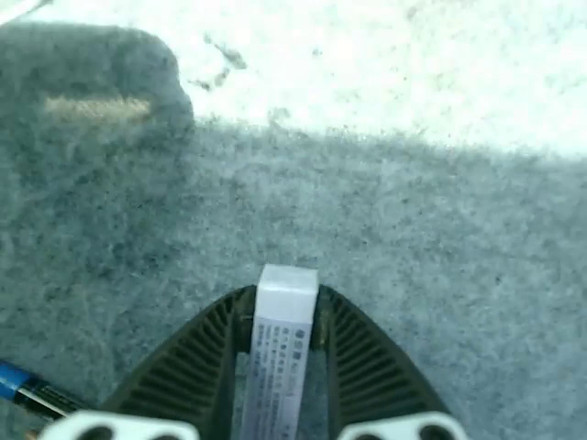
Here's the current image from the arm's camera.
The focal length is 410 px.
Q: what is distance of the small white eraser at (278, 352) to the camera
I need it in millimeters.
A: Around 117 millimeters.
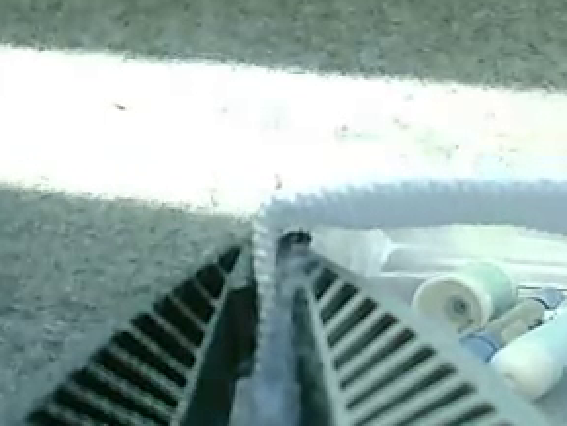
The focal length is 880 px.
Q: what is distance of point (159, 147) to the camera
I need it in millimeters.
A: Around 277 millimeters.
